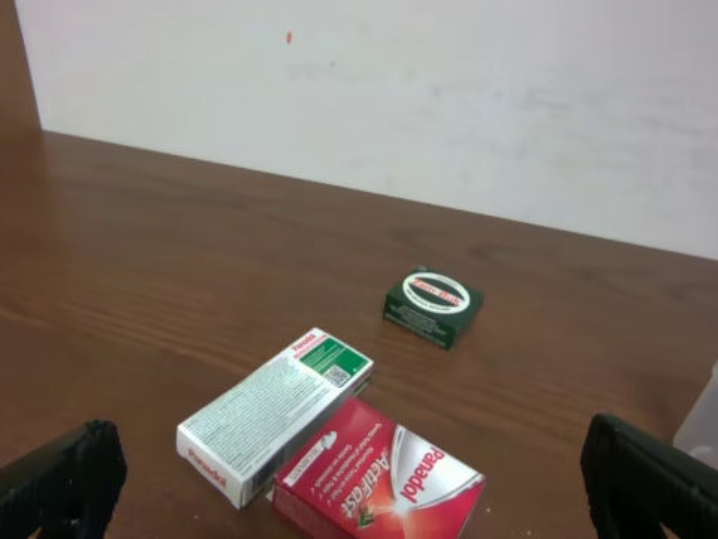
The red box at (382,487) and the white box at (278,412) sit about 7 centimeters from each other.
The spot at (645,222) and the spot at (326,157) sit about 38 centimeters from each other.
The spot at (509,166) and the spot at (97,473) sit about 55 centimeters from each other.
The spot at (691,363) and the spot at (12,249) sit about 59 centimeters from each other.
